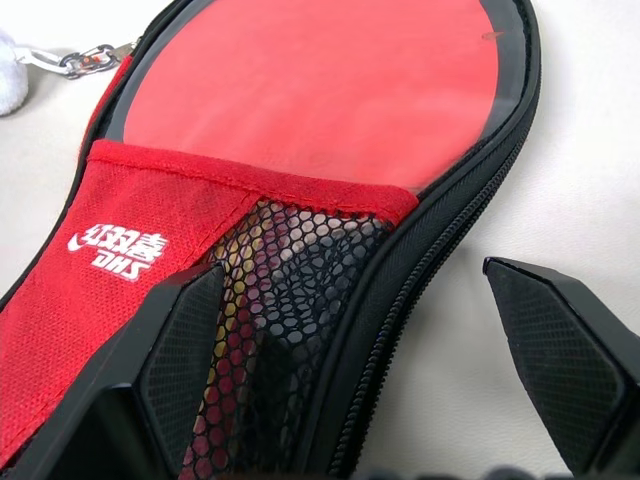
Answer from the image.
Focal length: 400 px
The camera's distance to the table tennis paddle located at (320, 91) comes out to 5.5 inches.
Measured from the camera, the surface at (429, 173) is 4.3 inches away.
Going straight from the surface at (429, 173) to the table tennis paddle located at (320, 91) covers 2.1 inches.
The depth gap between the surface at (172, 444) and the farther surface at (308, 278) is 1.3 inches.
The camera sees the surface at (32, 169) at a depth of 7.7 inches.
